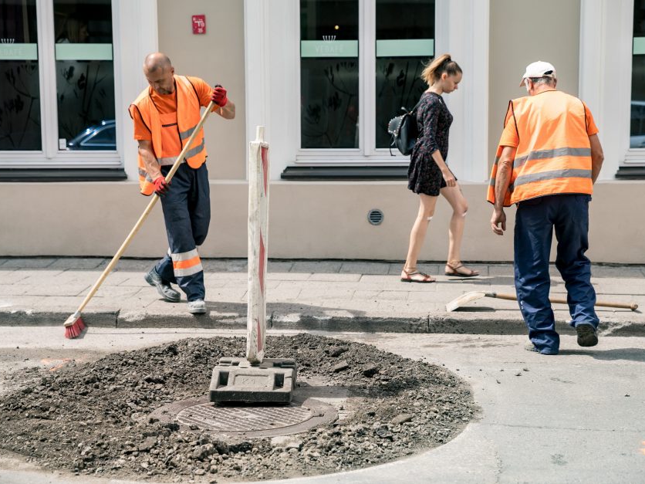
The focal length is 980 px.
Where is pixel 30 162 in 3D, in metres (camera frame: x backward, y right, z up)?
(-10.55, -3.14, 0.85)

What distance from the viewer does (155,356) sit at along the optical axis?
636cm

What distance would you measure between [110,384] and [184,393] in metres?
0.44

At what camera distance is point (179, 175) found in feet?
25.1

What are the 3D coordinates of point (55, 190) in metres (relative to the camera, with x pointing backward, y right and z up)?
(-10.07, -2.73, 0.53)

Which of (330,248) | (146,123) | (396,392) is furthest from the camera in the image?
(330,248)

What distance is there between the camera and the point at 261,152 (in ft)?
18.1

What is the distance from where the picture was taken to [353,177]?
996cm

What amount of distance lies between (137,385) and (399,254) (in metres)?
4.61

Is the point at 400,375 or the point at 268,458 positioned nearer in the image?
the point at 268,458

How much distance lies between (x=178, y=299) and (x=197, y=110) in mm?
1598

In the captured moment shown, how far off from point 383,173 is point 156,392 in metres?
4.85

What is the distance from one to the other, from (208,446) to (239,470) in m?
0.23

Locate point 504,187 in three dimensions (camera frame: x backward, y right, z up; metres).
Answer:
(-6.67, 1.24, 0.37)

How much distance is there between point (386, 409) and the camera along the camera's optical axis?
5.23 meters

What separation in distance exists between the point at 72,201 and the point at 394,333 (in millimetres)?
4173

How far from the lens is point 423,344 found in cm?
706

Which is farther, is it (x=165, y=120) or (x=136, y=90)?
(x=136, y=90)

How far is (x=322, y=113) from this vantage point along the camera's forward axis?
10352mm

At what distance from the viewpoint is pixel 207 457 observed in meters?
4.49

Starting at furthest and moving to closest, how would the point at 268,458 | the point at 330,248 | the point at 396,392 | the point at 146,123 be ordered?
the point at 330,248 → the point at 146,123 → the point at 396,392 → the point at 268,458

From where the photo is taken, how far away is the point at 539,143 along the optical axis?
6.49 metres
